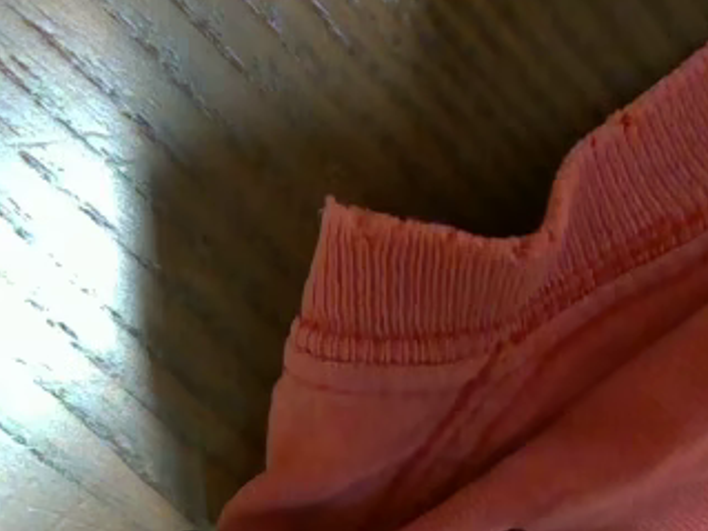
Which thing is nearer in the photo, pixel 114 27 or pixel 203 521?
pixel 114 27

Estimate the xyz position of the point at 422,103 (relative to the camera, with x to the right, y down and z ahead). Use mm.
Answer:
(8, -19, 85)

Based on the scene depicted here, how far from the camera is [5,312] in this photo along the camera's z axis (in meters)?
0.089

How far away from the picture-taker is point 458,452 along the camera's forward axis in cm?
9.6

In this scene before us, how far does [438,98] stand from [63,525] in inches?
3.05

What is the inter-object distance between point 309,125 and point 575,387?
1.91 inches

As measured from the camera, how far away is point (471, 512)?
96 mm

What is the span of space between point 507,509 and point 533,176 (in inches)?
1.76

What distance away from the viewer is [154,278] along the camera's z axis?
8.9cm

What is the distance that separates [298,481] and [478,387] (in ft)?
0.087

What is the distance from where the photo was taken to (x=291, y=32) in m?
0.082

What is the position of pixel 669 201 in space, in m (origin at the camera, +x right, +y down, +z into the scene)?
(0.038, -0.008, 0.088)

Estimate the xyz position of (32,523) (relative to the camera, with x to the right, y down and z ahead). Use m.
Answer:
(-0.046, 0.036, 0.099)

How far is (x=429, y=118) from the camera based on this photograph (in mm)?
86

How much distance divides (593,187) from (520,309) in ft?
0.055

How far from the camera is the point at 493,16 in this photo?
8.3 centimetres

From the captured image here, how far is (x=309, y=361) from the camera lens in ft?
0.286

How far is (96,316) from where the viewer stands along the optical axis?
90mm

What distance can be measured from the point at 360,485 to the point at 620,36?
0.064 metres
